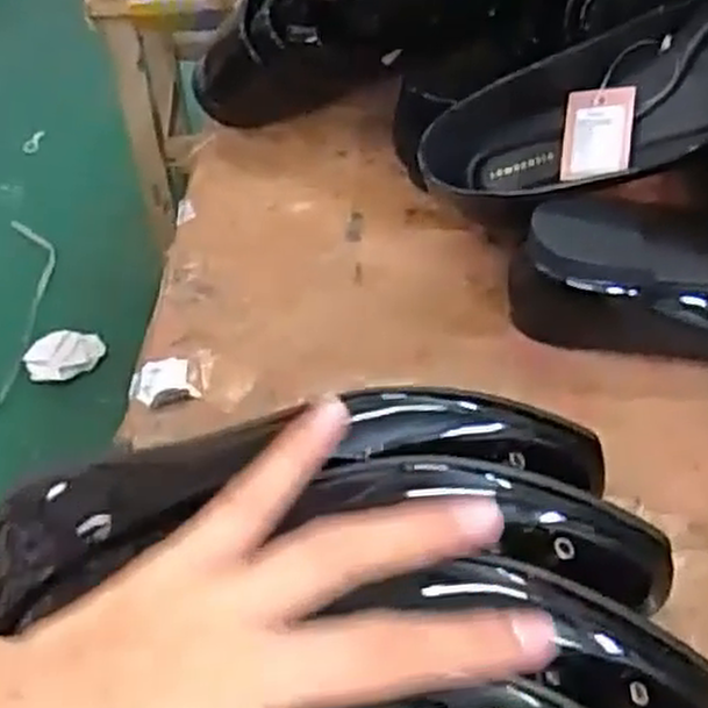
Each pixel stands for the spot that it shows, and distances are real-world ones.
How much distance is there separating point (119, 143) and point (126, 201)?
0.128 meters

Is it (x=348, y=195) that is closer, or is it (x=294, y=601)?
(x=294, y=601)

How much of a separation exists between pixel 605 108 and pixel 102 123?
148.3 centimetres

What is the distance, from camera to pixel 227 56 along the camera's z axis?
57.0cm

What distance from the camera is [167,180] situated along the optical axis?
1.320 meters

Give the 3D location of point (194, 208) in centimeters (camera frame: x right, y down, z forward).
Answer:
(-9.8, -9.1, 57.4)

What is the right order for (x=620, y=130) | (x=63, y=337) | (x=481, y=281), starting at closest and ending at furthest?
(x=620, y=130) → (x=481, y=281) → (x=63, y=337)

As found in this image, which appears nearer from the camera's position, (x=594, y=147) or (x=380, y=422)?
(x=380, y=422)

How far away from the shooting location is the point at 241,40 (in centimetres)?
56.2

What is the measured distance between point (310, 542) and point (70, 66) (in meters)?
1.841

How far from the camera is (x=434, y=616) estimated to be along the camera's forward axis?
0.847 feet

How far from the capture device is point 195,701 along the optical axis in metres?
0.235

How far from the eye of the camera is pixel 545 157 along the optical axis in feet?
1.622

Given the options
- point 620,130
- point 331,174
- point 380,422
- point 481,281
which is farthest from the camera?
point 331,174

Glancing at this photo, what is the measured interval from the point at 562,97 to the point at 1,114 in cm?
158.1

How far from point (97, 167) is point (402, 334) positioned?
1352 mm

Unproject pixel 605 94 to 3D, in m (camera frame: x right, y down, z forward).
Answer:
(0.135, -0.139, 0.472)

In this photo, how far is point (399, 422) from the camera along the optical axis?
1.233 feet

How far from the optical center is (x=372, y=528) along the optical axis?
0.261 metres

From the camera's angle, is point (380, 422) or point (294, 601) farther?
point (380, 422)

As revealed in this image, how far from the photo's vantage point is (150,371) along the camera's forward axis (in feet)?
1.628

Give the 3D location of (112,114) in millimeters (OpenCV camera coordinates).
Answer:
(-467, -466, 1796)

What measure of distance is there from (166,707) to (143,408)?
26.0 centimetres
